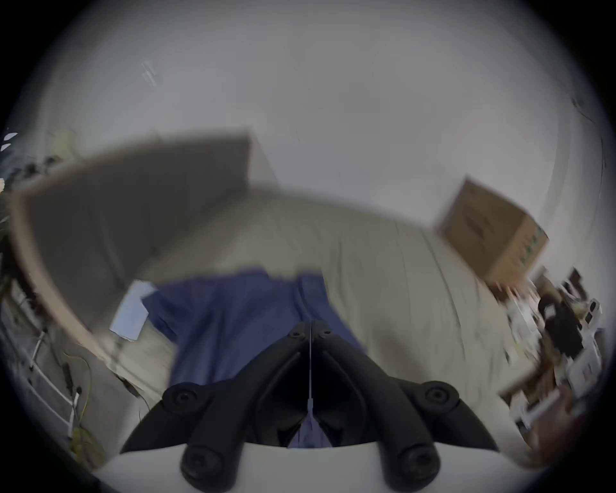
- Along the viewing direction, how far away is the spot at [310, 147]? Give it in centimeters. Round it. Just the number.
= 100
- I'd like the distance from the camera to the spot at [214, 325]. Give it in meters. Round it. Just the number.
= 0.29
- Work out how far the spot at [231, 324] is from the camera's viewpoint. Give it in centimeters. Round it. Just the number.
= 30
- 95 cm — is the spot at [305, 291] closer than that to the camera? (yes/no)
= Yes.
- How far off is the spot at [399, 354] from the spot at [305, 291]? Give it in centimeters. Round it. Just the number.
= 27
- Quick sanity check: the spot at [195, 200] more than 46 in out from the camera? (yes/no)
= No.
